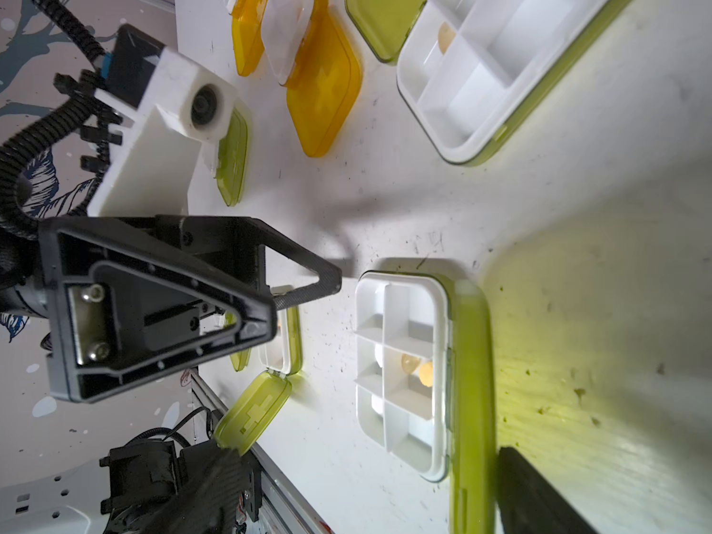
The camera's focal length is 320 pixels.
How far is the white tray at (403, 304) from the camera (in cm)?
15.9
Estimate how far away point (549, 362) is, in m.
0.12
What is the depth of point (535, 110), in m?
0.12
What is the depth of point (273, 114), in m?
0.30
